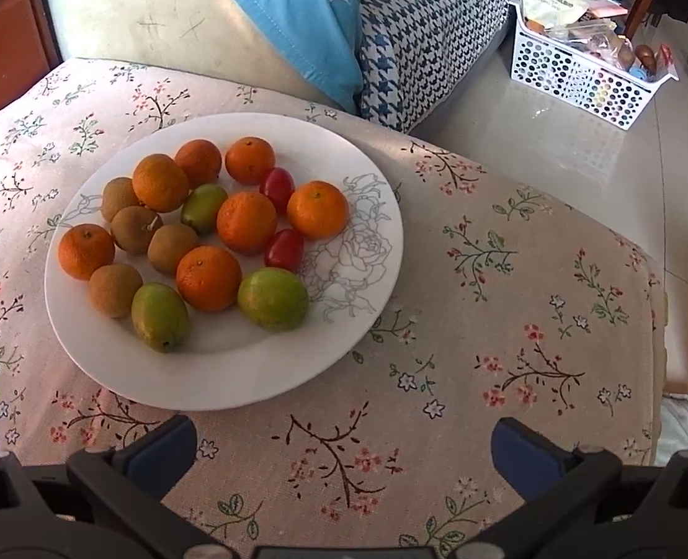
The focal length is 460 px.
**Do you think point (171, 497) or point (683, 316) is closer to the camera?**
Point (171, 497) is nearer.

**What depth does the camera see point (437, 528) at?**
Roughly 17.6 cm.

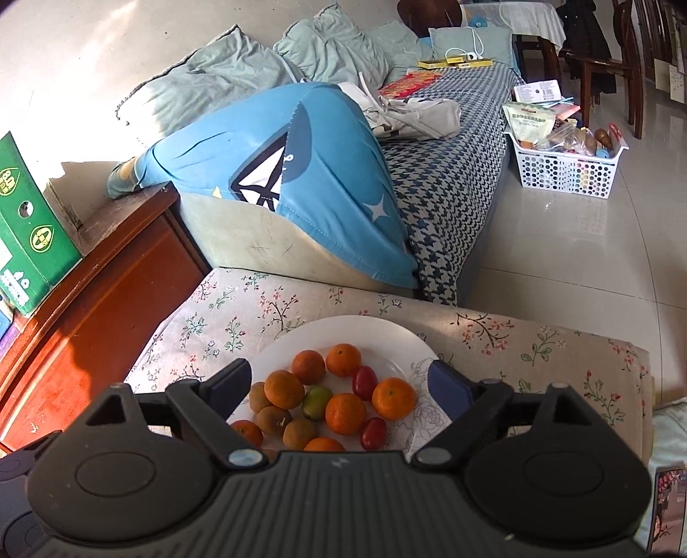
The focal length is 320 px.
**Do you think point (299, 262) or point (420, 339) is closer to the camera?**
Point (420, 339) is nearer.

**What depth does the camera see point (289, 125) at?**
Roughly 23.8 cm.

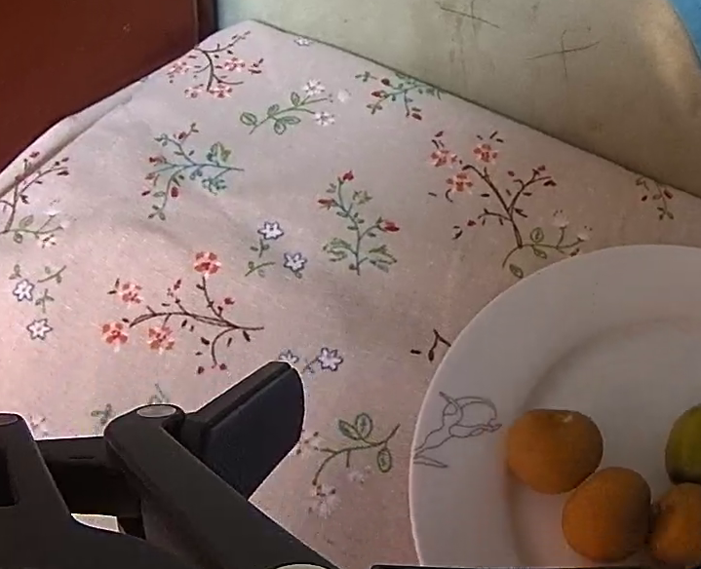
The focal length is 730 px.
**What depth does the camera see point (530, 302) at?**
Roughly 25.5 cm.

